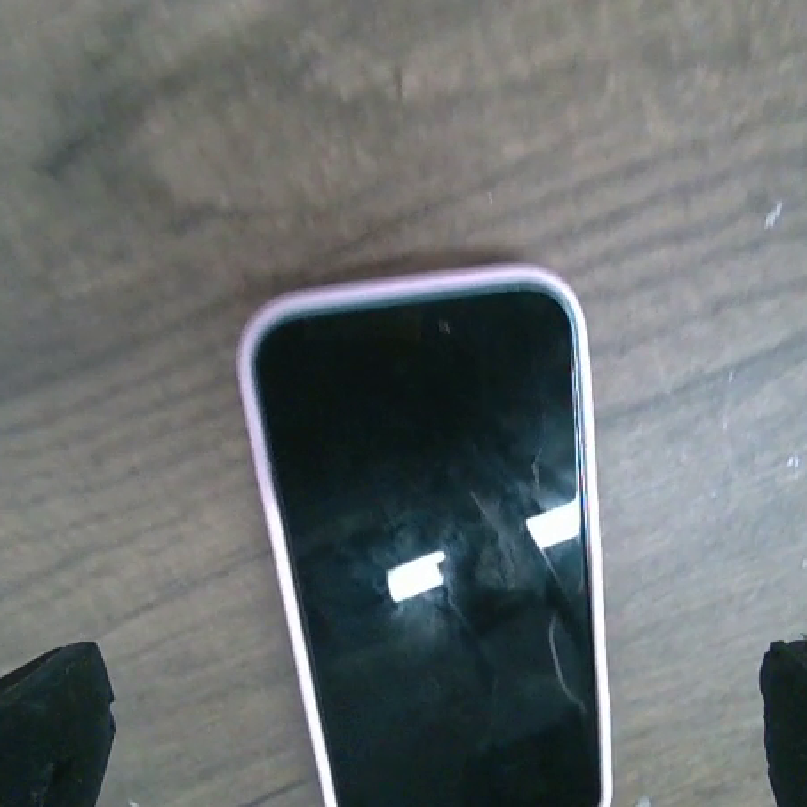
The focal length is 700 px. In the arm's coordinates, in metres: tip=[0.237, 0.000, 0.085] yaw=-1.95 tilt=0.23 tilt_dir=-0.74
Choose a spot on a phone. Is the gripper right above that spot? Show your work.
Phone: at (418, 413)
Spot straight below the gripper: (407, 517)
Offset right in the image ~ 0.002 m
Offset up in the image ~ 0.024 m
Image right, in the arm's axes = (cos(yaw), sin(yaw)) = (cos(-1.95), sin(-1.95)) = (-0.370, -0.929)
Image up, in the arm's axes = (-sin(yaw), cos(yaw)) = (0.929, -0.370)
Move = offset right * image right + offset up * image up = 0.002 * (-0.370, -0.929) + 0.024 * (0.929, -0.370) = (0.022, -0.011) m
Goal = tip + move = (0.237, 0.000) + (0.022, -0.011) = (0.259, -0.011) m
Distance to move = sqrt(0.022**2 + (-0.011)**2) = 0.025 m
Lined up (within 0.02 m)? 0.025 >= 0.02, so no
